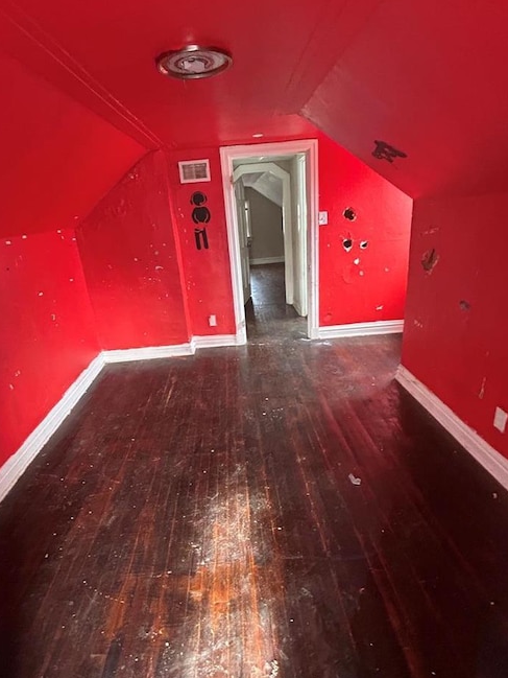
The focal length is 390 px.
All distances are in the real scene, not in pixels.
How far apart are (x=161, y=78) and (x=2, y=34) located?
658mm

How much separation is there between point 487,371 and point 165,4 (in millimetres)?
2064

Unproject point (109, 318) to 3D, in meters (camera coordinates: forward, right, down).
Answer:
(3.72, -1.41, -0.20)

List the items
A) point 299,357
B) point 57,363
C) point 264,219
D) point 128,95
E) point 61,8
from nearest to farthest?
point 61,8, point 128,95, point 57,363, point 299,357, point 264,219

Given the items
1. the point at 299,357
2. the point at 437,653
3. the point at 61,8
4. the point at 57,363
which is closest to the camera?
the point at 61,8

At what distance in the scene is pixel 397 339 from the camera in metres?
3.89

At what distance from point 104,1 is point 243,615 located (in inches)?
77.5

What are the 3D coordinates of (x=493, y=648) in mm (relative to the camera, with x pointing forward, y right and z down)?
(1274, 762, 987)

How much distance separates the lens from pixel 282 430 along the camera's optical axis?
2499 mm

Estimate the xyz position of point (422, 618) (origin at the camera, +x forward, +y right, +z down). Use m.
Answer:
(1.36, 0.58, 0.96)

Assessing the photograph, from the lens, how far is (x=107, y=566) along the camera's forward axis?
1.61 metres

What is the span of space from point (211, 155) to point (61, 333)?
2.01m

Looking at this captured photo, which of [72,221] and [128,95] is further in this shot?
[72,221]

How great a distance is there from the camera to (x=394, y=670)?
1.22 m

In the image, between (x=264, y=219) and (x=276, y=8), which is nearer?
(x=276, y=8)

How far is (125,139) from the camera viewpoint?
8.59ft

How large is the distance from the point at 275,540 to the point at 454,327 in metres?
1.57

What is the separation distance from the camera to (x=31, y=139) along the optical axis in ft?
5.59

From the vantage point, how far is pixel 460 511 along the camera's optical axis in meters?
1.81

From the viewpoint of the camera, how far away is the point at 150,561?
1626 millimetres

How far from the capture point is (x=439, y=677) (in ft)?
3.95

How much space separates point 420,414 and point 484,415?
1.68 ft

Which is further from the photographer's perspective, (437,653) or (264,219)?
(264,219)
